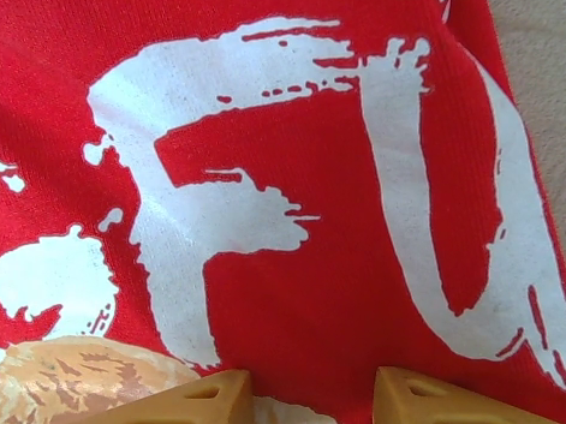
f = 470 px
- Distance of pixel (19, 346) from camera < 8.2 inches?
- Yes.
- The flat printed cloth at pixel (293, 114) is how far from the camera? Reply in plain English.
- It's roughly 2.8 inches from the lens.
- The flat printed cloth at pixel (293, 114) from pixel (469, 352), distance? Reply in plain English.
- It's about 1.9 inches.
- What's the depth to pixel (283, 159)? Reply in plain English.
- Estimated at 2.8 inches.
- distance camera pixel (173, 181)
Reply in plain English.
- The depth is 3.0 inches.
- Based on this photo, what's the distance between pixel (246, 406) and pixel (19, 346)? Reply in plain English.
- It comes to 1.8 inches.
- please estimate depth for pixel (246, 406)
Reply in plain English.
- About 3.4 inches.
